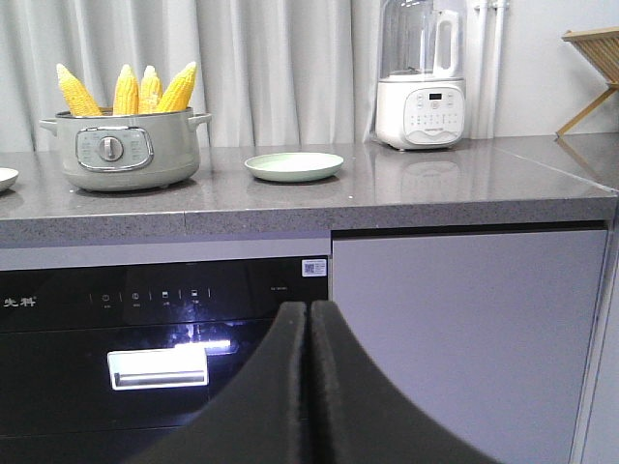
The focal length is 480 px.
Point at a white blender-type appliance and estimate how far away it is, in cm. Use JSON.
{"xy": [423, 77], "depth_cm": 113.7}
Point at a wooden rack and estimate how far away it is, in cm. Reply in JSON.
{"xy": [590, 57], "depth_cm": 123.5}
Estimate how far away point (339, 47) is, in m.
1.263
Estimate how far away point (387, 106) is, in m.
1.179
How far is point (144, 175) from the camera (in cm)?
81.6
